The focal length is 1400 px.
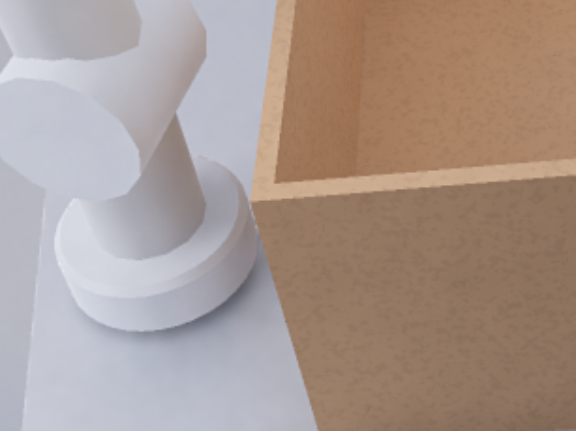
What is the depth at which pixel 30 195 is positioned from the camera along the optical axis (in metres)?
1.865

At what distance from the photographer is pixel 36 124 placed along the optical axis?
0.662 m

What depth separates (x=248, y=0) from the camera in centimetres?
93.6

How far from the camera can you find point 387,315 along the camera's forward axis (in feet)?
1.988

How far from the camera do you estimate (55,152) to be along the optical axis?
67.3cm

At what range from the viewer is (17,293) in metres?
1.748

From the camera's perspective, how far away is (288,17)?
2.092 feet

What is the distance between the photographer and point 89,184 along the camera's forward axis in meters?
0.683
